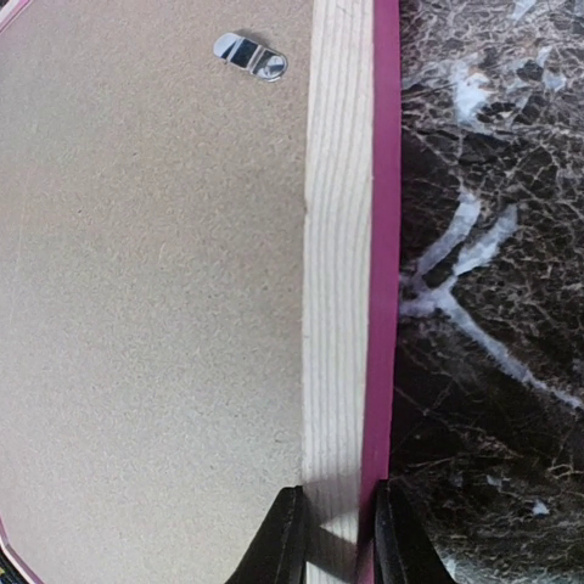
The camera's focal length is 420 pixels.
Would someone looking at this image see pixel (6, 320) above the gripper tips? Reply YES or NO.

YES.

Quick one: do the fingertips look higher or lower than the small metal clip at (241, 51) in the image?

Lower.

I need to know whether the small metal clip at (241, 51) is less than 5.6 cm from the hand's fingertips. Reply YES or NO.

NO.

